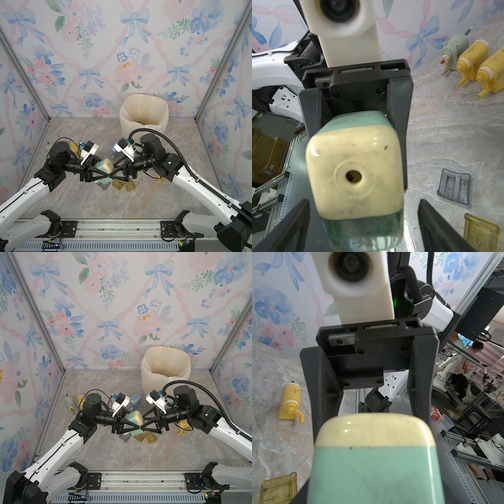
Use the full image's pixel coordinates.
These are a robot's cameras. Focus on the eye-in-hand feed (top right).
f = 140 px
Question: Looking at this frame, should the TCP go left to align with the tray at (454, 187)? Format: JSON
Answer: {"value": false}

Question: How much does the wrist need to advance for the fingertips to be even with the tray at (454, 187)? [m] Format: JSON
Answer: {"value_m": 0.167}

